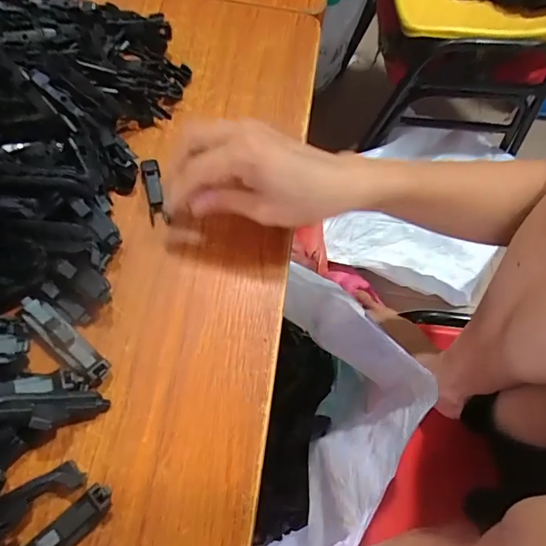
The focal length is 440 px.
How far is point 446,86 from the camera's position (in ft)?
2.682

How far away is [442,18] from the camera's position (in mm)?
758

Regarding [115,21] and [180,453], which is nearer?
[180,453]

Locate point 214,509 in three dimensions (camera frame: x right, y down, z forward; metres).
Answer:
(-0.035, 0.140, 0.260)

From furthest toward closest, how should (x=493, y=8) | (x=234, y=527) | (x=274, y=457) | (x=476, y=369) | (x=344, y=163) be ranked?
(x=493, y=8)
(x=274, y=457)
(x=476, y=369)
(x=344, y=163)
(x=234, y=527)

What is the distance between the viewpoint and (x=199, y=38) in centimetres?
41.2

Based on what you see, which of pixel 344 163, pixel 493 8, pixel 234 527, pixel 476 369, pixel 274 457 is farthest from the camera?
pixel 493 8

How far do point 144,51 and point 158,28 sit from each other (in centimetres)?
2.4

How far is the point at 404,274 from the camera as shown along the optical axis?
0.872m

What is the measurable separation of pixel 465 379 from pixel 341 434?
0.153 m

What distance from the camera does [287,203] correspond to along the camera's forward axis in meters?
0.286

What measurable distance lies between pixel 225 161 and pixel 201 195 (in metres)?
0.031

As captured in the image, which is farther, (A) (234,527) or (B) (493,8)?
(B) (493,8)

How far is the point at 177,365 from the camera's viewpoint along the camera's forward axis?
0.968 ft

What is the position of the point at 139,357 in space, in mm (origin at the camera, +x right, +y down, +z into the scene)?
(-90, 57, 295)

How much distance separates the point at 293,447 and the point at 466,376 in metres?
0.260

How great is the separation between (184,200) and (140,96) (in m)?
0.126

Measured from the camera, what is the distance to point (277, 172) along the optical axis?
0.897 ft

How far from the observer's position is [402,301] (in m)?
0.983

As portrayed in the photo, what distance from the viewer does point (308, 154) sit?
282 mm

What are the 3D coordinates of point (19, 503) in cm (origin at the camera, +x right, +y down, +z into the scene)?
(-14.0, 12.8, 24.2)

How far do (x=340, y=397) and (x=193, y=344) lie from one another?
0.347 metres

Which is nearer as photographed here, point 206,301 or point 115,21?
point 206,301
